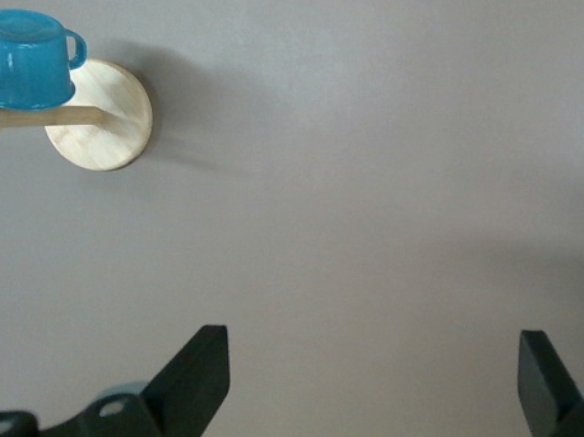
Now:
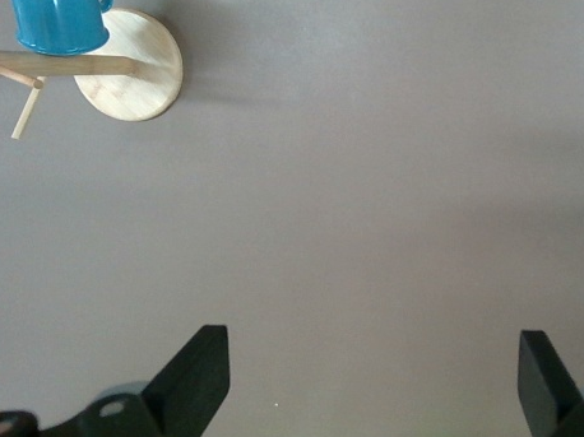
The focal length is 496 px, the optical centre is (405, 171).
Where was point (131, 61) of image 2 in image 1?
[101, 113]
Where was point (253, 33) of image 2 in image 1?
[226, 101]
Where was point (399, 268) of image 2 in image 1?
[341, 354]
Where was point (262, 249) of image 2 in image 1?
[204, 315]
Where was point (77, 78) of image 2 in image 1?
[41, 125]
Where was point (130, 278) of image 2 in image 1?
[66, 326]
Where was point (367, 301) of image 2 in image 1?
[305, 383]
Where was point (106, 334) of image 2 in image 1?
[30, 381]
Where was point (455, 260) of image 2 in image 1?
[399, 354]
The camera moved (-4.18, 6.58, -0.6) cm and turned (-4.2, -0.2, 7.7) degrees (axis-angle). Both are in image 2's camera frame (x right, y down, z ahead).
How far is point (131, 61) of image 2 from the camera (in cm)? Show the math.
In image 1: (101, 113)
Lens distortion: small
With the camera's turn undone = (101, 113) rotated by (4.2, 0.2, -7.7) degrees = (93, 118)
Shift in y = 118 - 61 = 57 px
Pixels from centre = 118 - 171 = -53 px
Depth = (focal length × move down - pixels from centre × move ahead) / shift = (496 × 6.58 - (-53) × (-0.6)) / 57 = (3263.68 - 31.8) / 57 = 3231.88 / 57 = 56.7 cm
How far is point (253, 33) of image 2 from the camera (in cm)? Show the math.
In image 1: (226, 101)
Lens distortion: small
With the camera's turn undone = (226, 101) rotated by (4.2, 0.2, -7.7) degrees = (216, 89)
Shift in y = 89 - 33 = 56 px
Pixels from centre = 89 - 171 = -82 px
Depth = (focal length × move down - pixels from centre × move ahead) / shift = (496 × 6.58 - (-82) × (-0.6)) / 56 = (3263.68 - 49.2) / 56 = 3214.48 / 56 = 57.4 cm
